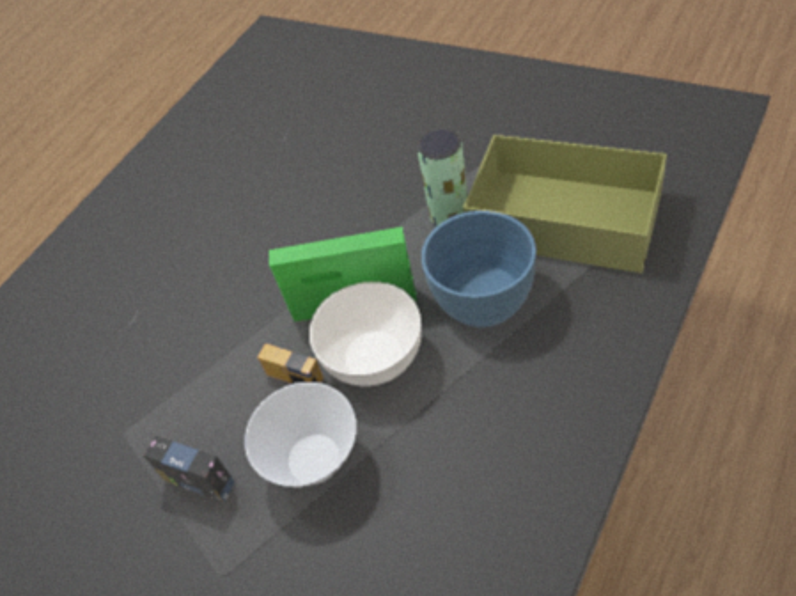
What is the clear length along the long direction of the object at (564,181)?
8.3 in
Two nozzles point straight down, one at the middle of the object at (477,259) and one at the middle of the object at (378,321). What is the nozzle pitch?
6.0 in
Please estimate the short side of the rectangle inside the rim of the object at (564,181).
5.1 in
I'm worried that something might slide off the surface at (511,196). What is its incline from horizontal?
0°
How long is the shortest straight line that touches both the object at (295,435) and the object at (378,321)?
0.8 in
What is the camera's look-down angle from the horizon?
51°
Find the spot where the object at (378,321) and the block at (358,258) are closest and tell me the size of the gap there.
0.4 in
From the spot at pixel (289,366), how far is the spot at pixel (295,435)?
3.1 in
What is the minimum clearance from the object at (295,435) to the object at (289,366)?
1.3 in
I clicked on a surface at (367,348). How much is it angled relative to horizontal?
0°
